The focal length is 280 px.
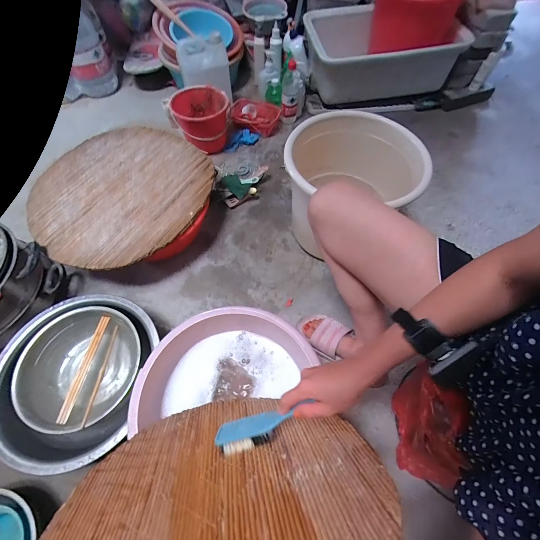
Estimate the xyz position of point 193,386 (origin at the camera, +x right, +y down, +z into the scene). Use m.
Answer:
(-0.168, 0.255, 0.608)

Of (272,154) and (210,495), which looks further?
(272,154)

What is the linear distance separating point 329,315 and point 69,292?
747 mm

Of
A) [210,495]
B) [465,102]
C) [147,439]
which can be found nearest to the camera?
[210,495]

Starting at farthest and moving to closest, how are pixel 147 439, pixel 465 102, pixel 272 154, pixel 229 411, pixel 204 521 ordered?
pixel 465 102 > pixel 272 154 > pixel 229 411 > pixel 147 439 > pixel 204 521

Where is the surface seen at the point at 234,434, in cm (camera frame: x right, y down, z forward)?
(-5.5, 25.4, 42.7)

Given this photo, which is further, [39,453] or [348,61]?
[348,61]

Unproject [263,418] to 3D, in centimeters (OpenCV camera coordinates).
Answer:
(-0.9, 23.3, 43.5)

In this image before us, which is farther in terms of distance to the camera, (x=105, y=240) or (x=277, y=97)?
(x=277, y=97)

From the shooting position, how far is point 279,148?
1194mm

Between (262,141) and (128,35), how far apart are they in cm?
96.5

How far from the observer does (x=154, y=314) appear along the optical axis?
76.5cm

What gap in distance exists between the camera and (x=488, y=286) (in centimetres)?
30.3

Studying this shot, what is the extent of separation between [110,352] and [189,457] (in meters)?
0.40

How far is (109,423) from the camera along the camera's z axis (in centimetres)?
61.6

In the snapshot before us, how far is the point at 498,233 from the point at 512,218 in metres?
0.10

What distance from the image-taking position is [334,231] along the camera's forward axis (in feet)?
1.53

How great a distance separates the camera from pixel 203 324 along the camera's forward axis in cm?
62.2

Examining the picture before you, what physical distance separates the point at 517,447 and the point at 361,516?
0.556 ft

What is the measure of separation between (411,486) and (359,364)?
0.44 metres

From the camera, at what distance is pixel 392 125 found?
0.71 metres

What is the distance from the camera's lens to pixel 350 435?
0.42 meters

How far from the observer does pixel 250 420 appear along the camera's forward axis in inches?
17.34
